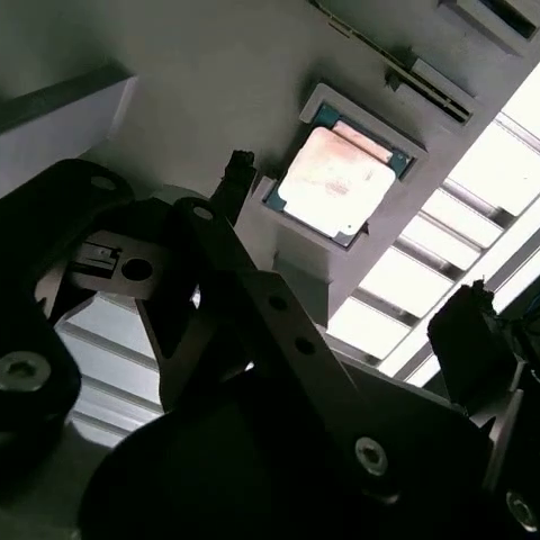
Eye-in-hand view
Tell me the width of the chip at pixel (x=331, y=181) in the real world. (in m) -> 0.043 metres.
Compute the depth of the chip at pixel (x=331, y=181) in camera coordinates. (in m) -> 0.199 metres.
